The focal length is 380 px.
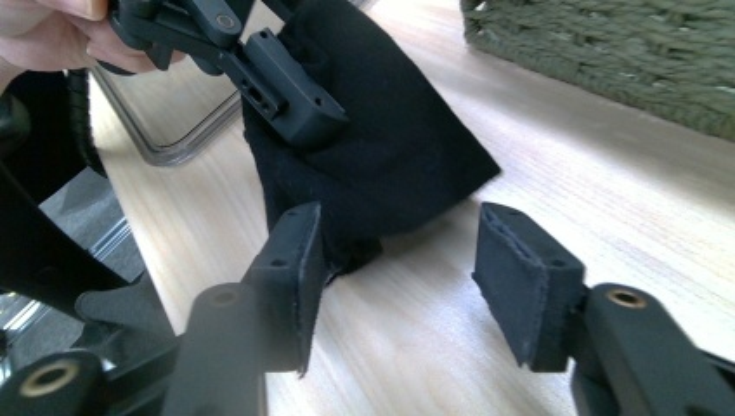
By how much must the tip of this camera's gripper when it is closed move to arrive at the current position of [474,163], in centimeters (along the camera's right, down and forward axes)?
(3.0, -2.2, 2.5)

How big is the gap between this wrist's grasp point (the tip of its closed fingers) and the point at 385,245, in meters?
0.04

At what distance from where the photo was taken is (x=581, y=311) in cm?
6.6

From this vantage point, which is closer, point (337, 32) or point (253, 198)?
point (337, 32)

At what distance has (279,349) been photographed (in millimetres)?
71

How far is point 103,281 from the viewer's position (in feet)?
1.40

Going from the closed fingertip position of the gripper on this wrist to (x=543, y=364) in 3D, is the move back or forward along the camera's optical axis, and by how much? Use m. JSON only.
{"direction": "back", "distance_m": 0.041}

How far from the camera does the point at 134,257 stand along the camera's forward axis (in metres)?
1.15

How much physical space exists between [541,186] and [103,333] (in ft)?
1.06

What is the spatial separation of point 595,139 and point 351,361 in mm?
126

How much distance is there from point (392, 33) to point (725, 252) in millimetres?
186

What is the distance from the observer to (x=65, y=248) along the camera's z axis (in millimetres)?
387

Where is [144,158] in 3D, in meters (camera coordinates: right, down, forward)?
(-0.143, -0.031, 0.241)

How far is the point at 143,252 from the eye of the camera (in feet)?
0.67

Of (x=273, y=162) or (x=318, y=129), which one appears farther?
(x=273, y=162)

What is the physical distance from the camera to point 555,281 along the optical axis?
0.214ft

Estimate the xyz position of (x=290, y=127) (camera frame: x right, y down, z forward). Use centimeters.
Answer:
(-2.2, -2.3, 11.1)

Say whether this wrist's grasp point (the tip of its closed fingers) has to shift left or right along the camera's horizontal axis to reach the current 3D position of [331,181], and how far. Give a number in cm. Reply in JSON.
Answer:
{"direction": "left", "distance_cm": 2.2}

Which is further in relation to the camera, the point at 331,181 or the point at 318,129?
the point at 331,181

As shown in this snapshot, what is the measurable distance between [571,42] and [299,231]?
0.442 ft

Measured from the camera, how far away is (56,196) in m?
1.47

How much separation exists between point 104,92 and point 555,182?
13.66 inches

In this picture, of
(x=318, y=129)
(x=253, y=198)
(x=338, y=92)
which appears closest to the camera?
(x=318, y=129)

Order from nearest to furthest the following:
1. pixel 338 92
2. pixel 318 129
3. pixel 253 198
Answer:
1. pixel 318 129
2. pixel 338 92
3. pixel 253 198

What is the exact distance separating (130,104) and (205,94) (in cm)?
7.6

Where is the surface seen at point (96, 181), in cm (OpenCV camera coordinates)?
(-102.2, -9.6, 141.3)

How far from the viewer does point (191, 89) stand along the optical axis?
0.27 meters
